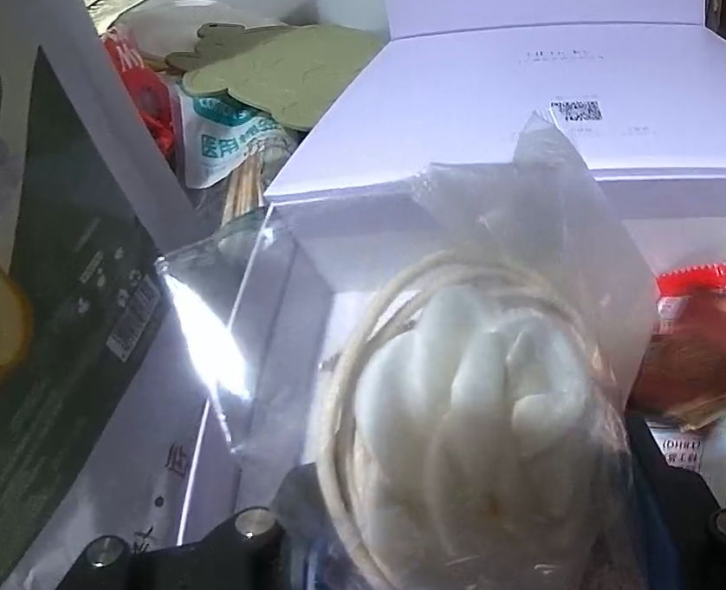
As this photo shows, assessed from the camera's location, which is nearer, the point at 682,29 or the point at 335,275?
the point at 335,275

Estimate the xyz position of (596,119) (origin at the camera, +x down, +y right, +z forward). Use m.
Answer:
(-0.066, 0.084, 0.175)

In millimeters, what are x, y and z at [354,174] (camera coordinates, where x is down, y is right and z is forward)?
(-41, -4, 181)

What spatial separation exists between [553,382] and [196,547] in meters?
0.069

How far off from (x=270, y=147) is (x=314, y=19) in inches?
7.44

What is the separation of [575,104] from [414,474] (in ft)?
0.552

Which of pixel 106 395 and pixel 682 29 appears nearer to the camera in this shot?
pixel 106 395

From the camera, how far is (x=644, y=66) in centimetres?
21.5

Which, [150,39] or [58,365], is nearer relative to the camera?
[58,365]

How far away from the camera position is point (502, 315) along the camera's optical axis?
9.4 cm

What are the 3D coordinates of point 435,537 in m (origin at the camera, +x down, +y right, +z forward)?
(0.038, 0.010, 0.077)

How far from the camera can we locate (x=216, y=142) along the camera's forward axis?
0.811 feet

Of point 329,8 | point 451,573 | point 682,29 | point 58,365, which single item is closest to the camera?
point 451,573

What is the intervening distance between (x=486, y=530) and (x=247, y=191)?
0.613ft

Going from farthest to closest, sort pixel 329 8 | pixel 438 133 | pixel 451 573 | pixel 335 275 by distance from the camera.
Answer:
pixel 329 8 → pixel 335 275 → pixel 438 133 → pixel 451 573

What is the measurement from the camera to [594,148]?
15.8 centimetres

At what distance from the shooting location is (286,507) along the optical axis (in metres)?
0.082

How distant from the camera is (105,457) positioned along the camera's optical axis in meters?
0.150

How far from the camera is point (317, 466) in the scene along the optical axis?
83mm

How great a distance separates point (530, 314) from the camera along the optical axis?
9.6 centimetres

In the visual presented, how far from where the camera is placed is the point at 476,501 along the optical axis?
7.9cm

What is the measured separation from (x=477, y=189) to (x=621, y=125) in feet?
0.295

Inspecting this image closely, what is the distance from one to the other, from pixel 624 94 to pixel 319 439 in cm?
18.7
